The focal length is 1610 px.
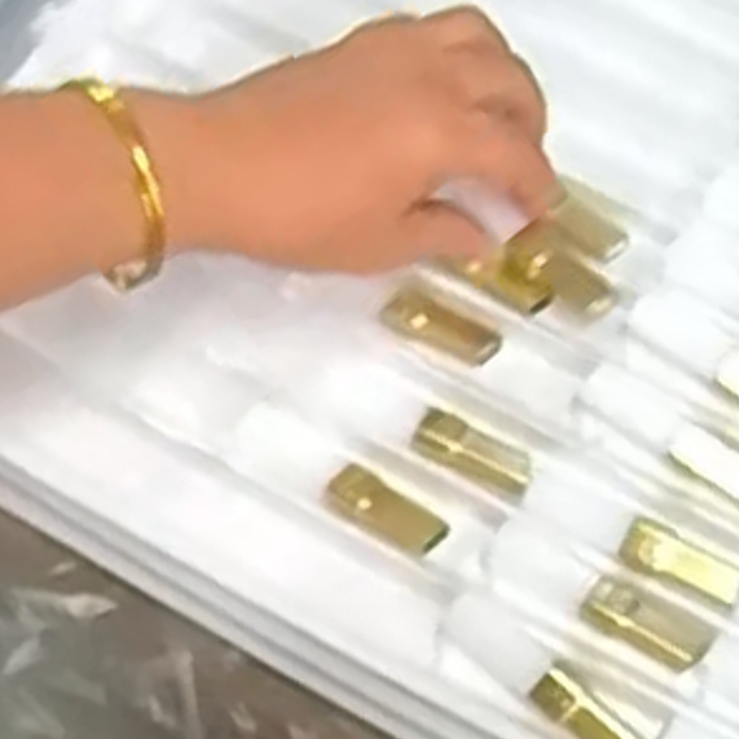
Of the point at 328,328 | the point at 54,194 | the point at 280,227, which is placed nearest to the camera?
the point at 54,194

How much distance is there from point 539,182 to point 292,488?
13.0cm

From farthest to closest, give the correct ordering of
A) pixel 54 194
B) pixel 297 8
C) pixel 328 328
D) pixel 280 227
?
pixel 297 8 > pixel 328 328 > pixel 280 227 > pixel 54 194

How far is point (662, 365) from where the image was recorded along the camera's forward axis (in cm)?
53.7

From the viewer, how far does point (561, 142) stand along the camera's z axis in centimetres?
57.3

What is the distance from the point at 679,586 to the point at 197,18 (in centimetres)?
28.9

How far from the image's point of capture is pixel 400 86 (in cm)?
50.0

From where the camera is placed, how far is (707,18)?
1.938ft

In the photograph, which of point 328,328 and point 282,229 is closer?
point 282,229

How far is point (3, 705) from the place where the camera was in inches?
22.32

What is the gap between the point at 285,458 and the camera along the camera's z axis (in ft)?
1.76

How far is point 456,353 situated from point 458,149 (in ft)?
0.26

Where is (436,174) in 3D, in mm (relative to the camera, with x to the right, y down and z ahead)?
(20, -59, 491)

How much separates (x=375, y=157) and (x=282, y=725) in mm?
201

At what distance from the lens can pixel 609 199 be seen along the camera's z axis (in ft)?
1.85

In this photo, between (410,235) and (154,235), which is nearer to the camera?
(154,235)

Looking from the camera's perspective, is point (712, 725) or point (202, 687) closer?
point (712, 725)

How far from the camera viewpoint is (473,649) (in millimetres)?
498

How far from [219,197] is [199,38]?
18.4 cm

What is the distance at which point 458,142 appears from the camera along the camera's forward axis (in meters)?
0.49

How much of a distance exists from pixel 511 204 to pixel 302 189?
10.1cm

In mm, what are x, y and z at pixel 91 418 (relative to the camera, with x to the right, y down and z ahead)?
(-93, 17, 552)

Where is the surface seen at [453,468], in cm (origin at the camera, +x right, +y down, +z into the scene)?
(2.7, 3.2, 52.3)
